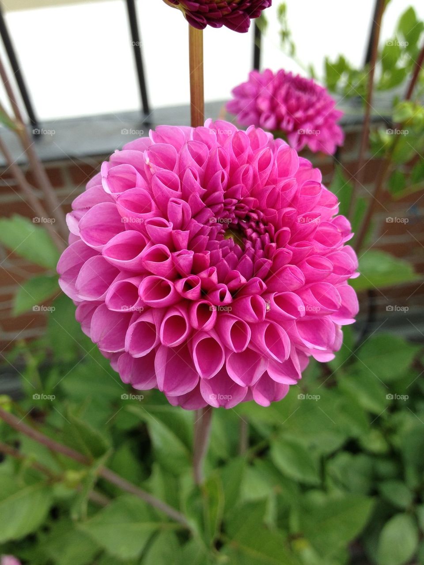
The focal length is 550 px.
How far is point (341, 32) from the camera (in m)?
0.41
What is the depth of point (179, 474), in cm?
32.5
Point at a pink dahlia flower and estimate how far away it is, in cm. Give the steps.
Pixel: (209, 264)
Edge pixels: (82, 194), (340, 339)
Size in pixels = √((340 - 82)² + (339 - 194)²) = 296 px
Actual size ≈ 10.0 cm
Depth = focal length · actual size / size in pixels = 550 · 10.0 / 296 = 18.6 cm
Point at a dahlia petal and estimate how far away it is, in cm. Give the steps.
Pixel: (175, 370)
Edge pixels: (168, 347), (182, 394)
Size in pixels = √((182 - 168)² + (394 - 347)²) = 49 px
Actual size ≈ 1.6 cm
Depth = focal length · actual size / size in pixels = 550 · 1.6 / 49 = 18.0 cm
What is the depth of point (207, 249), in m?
0.19
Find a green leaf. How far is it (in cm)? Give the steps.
Pixel: (123, 526)
Edge pixels: (83, 531), (164, 524)
Size in pixels = √((164 - 83)² + (531 - 524)²) = 81 px
Actual size ≈ 4.5 cm
Depth = focal length · actual size / size in pixels = 550 · 4.5 / 81 = 30.6 cm
